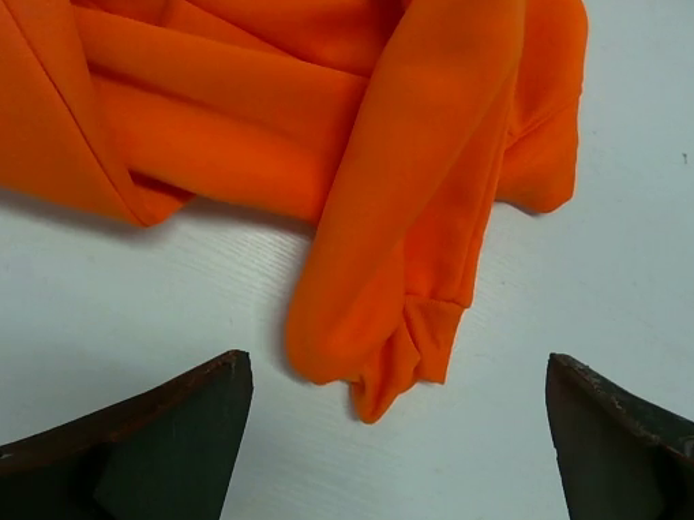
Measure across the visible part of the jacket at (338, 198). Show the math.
Actual span ≈ 32.0 cm
Edges: (37, 198), (570, 198)
Span in pixels = 570 - 37 = 533 px
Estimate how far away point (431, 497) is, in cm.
36.0
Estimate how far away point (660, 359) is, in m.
0.42
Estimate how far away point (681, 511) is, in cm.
7.2
